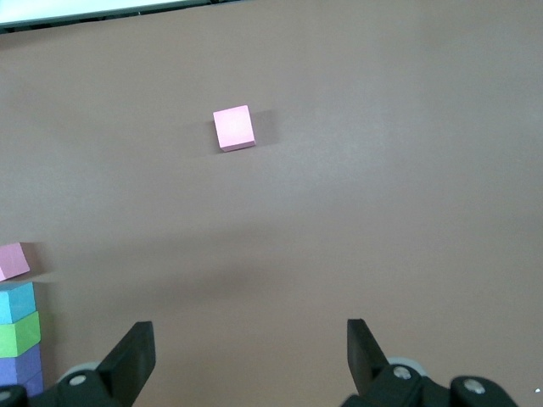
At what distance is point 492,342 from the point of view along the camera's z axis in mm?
636

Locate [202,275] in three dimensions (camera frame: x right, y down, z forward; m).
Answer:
(-0.137, 0.136, 0.633)

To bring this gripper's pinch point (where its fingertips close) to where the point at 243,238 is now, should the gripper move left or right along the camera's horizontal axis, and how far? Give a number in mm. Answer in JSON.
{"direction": "left", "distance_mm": 47}

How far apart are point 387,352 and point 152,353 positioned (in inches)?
23.80

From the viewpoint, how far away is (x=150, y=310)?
639mm

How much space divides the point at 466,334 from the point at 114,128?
30.94 inches

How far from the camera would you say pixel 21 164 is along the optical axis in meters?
0.62

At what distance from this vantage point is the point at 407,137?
2.010 feet

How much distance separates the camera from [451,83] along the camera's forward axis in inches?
23.82

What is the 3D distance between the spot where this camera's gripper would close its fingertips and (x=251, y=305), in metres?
0.49

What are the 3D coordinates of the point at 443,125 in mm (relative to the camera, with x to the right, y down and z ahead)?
(318, -148, 610)

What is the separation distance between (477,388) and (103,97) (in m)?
0.69

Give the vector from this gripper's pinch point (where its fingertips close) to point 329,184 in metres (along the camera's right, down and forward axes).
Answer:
(0.116, -0.098, 0.456)

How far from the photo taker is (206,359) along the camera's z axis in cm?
64.4

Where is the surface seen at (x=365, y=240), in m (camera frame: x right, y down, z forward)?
(0.175, 0.068, 0.626)

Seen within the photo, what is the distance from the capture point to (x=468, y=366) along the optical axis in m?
0.64

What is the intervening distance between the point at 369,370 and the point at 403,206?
21.73 inches

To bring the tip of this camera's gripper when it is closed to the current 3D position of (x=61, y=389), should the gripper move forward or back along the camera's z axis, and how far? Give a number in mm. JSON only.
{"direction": "back", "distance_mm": 65}

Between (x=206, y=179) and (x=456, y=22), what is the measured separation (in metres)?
0.55

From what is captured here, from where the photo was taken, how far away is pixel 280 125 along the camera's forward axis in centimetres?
61.3

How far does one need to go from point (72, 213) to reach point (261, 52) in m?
0.47

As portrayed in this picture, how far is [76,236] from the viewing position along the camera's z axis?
0.63 metres
